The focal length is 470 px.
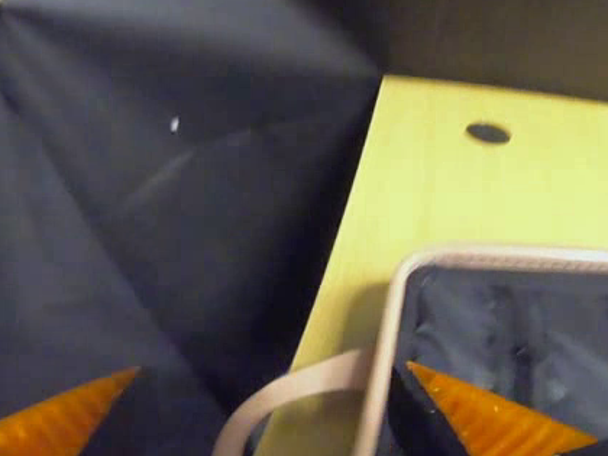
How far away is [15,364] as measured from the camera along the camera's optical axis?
37.8 centimetres

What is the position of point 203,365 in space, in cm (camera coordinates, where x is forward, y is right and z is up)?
(63.2, -13.9, -22.5)

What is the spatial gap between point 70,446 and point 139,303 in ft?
1.40

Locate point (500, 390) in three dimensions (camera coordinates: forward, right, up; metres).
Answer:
(0.217, 0.102, -0.099)

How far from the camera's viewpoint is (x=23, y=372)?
0.39 metres

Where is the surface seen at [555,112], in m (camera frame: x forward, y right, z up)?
(0.546, 0.339, 0.164)

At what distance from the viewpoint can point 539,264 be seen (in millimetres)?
272

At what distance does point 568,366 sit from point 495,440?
0.508 feet

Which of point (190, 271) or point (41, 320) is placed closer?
point (41, 320)

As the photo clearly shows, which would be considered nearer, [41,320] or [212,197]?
[41,320]

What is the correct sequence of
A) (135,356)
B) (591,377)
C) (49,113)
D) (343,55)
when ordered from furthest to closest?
(343,55) → (135,356) → (49,113) → (591,377)

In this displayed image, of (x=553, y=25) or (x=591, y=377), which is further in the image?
(x=553, y=25)

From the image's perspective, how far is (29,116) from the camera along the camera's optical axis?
0.37 m

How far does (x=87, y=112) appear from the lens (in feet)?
1.39

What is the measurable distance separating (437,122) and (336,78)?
165 mm

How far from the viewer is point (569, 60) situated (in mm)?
494

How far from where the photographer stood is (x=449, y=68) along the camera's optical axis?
580 mm

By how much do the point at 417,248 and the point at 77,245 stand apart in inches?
12.55

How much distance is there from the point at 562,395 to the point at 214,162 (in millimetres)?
486

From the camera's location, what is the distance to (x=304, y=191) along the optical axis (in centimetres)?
70.6

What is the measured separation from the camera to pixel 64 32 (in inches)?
14.80

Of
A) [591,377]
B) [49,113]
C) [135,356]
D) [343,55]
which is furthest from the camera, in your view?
[343,55]

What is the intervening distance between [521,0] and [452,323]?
436 mm
